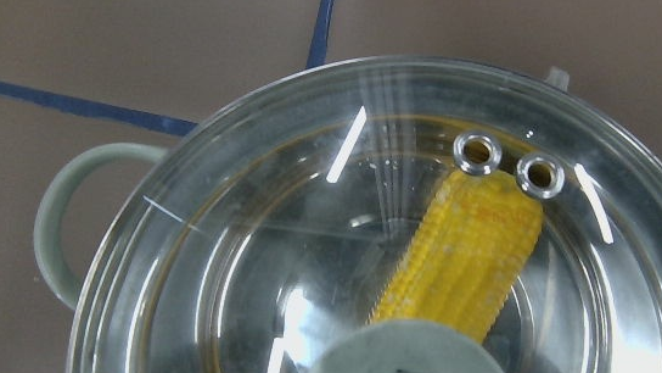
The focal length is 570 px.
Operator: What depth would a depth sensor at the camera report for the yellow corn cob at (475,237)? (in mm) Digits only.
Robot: 236
